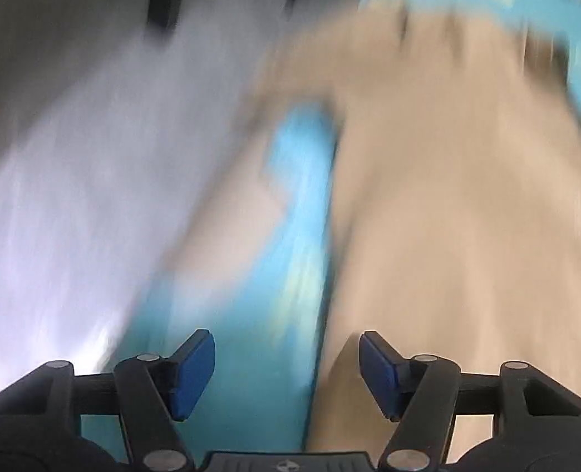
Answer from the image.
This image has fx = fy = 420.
viewer distance to the point at [536, 9]: 45.9 cm
distance from camera to the point at [545, 114]: 30.5 cm
the point at [242, 48] depth beyond the point at [276, 348]: 57.7 cm
depth of the point at [3, 48]: 57.1 cm
